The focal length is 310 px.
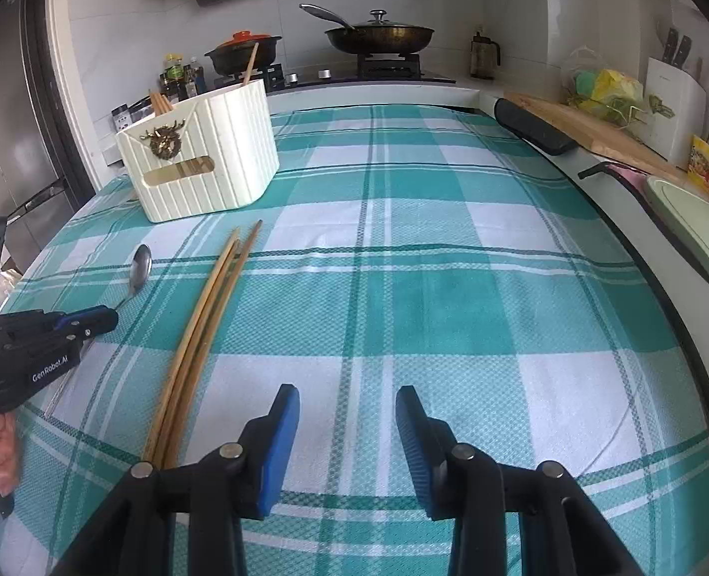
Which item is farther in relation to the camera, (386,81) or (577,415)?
(386,81)

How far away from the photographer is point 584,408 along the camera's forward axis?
12.6 cm

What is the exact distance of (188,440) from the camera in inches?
5.19

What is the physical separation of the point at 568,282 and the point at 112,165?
1.07 meters

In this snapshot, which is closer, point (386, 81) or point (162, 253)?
point (162, 253)

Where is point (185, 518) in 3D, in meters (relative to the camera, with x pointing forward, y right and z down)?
(0.100, -0.081, 0.109)

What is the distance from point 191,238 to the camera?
273 mm

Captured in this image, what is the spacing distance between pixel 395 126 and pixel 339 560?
56.7 cm

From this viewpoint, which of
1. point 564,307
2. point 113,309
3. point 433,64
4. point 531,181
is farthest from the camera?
point 433,64

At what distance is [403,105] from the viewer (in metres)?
0.58

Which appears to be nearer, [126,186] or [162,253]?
[162,253]

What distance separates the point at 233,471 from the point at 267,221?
9.65 inches

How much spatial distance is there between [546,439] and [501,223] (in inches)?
7.50

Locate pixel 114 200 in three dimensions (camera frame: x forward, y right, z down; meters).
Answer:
(0.420, -0.437, -0.172)

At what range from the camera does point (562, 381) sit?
14.0 centimetres

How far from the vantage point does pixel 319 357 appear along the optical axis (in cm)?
16.8

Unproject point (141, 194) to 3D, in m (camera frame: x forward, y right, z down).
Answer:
(0.282, -0.244, -0.113)

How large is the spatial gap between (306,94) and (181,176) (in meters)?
0.45

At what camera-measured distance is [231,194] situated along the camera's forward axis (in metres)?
0.29

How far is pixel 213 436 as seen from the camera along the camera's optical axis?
13.4 cm

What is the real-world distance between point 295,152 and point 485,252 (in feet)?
1.04

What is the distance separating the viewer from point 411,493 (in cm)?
11.1

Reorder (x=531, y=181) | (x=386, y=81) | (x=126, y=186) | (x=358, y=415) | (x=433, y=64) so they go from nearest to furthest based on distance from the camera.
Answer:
1. (x=358, y=415)
2. (x=531, y=181)
3. (x=126, y=186)
4. (x=386, y=81)
5. (x=433, y=64)
